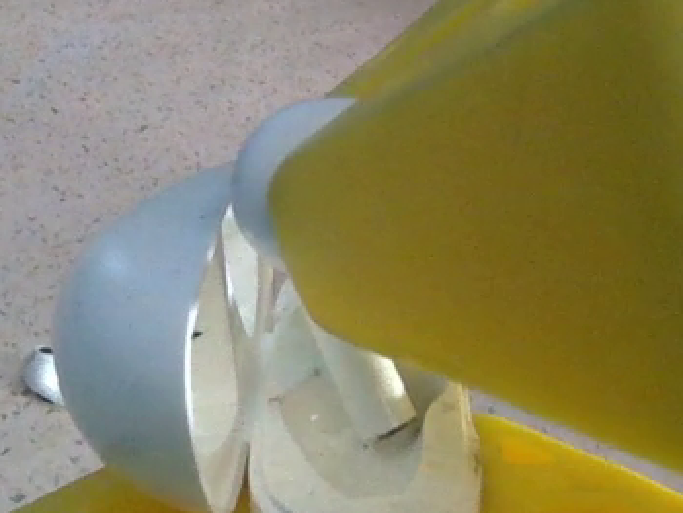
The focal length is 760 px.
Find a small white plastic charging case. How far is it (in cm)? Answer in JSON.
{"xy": [153, 357], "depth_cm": 5.6}
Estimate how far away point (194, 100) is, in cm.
45.5
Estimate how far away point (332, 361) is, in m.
0.069
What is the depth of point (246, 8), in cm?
57.3
